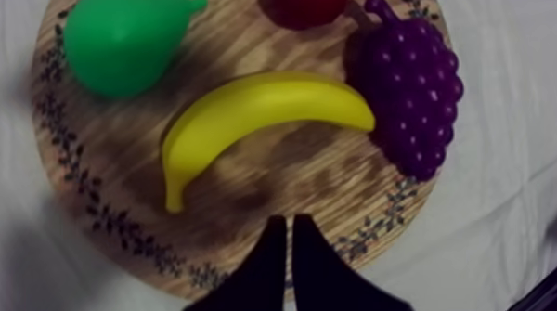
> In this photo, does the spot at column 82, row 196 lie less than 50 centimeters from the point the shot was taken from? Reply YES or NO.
YES
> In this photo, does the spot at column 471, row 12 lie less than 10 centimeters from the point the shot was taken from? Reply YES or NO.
NO
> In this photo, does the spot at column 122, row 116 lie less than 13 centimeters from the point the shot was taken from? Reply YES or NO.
NO
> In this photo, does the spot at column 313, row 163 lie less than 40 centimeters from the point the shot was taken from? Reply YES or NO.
YES
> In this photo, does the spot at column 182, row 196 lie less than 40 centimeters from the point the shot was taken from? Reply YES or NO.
YES
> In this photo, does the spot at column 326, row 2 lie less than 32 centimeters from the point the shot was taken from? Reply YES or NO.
YES
